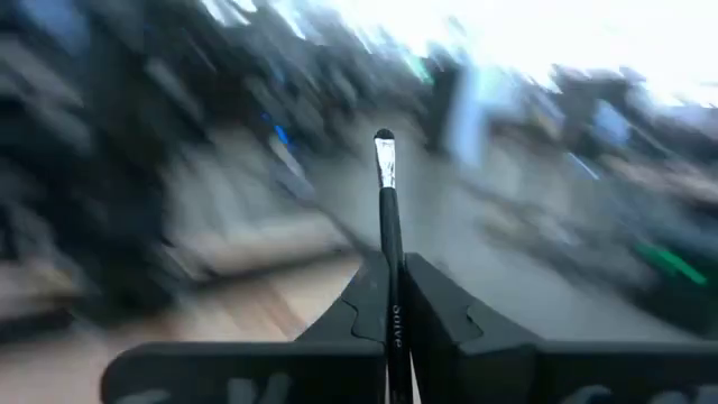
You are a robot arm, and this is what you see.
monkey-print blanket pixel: Not visible.
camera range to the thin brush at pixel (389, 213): 0.11 meters.
